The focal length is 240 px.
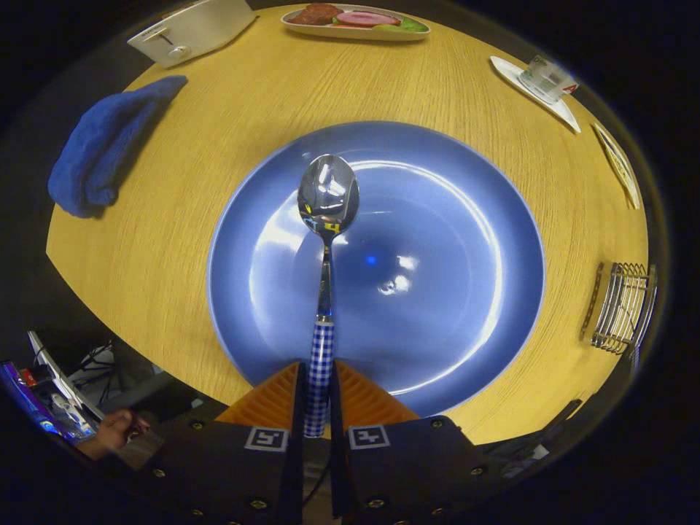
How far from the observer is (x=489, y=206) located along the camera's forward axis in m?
0.14

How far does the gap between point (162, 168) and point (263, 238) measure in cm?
13.9

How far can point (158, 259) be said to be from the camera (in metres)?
0.15

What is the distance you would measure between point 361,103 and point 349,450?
9.13 inches

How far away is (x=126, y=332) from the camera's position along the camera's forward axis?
151 millimetres

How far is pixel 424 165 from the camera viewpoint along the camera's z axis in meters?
0.14

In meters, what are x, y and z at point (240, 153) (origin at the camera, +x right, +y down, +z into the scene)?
(-0.079, -0.096, 0.149)

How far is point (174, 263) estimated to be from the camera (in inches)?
5.89

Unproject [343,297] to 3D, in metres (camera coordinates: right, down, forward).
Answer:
(-0.004, 0.024, 0.141)

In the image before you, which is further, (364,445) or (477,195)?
(477,195)

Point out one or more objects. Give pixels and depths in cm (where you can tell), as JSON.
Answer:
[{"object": "wire cutlery holder", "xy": [624, 305]}, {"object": "blue plate", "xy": [459, 292], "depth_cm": 14.3}, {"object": "spoon", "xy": [327, 195], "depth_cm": 13.0}]

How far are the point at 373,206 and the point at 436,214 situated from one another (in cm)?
4.0

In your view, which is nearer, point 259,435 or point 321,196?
point 259,435

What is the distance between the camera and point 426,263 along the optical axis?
143mm

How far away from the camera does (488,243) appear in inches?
5.50

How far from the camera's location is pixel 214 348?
15.1cm

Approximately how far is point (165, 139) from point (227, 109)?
72 mm
